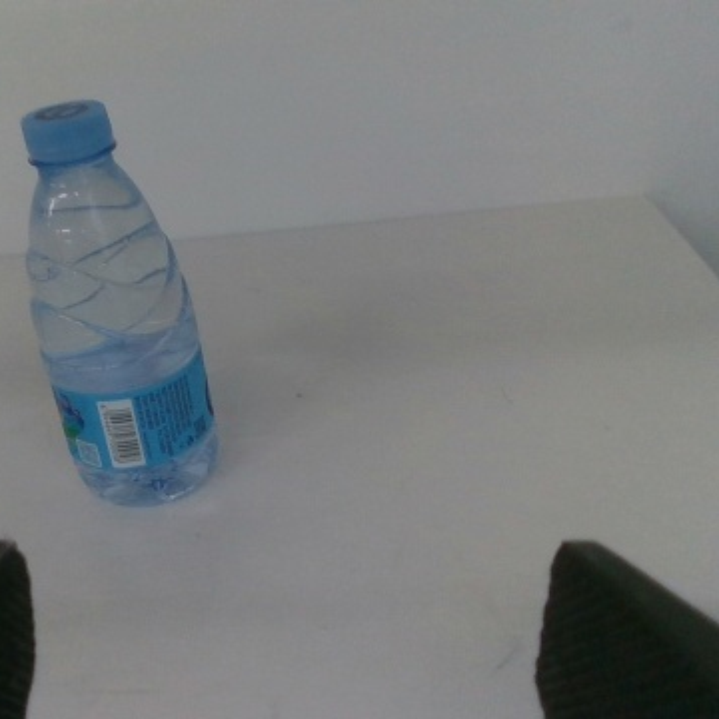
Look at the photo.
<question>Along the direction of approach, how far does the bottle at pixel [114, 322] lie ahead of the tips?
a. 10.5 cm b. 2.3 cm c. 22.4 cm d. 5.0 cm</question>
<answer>c</answer>
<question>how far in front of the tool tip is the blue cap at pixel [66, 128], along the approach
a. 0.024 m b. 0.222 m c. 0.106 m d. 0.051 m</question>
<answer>b</answer>
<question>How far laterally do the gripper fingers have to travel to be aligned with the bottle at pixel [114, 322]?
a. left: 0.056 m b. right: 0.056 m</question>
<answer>a</answer>
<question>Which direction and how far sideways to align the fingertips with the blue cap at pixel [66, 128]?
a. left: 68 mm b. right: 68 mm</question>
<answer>a</answer>
